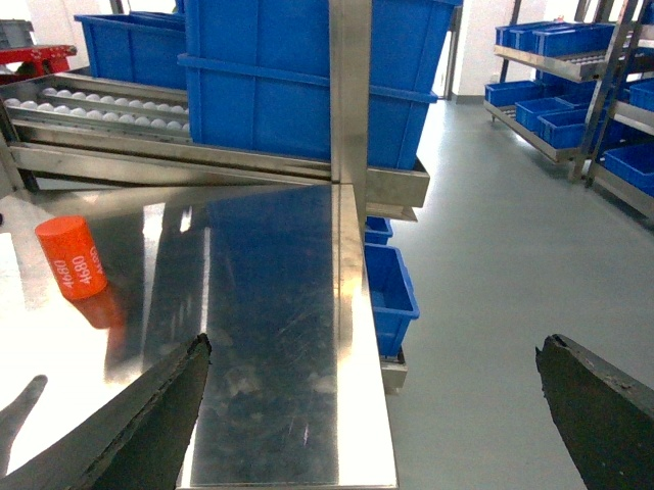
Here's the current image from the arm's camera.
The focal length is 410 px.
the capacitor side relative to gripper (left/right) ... left
